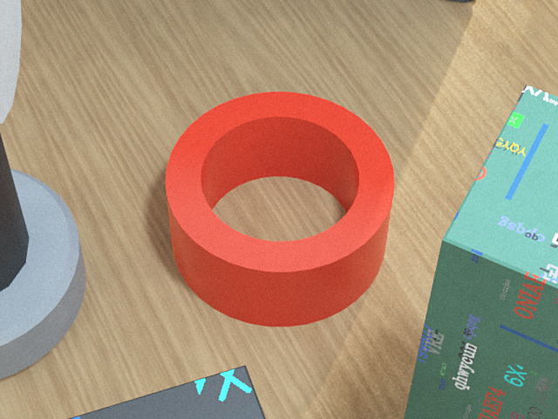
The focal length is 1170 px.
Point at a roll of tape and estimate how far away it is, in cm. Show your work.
Position in the image: (286, 150)
Endpoints: (280, 92), (280, 326)
Apparent size = 326 - 92 = 234 px
Physical size: about 11.9 cm
Depth = focal length * physical size / apparent size = 1170 * 11.9 / 234 = 59.5 cm
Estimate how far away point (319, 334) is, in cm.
56.3
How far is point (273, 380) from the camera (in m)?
0.55
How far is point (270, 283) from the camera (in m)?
0.53
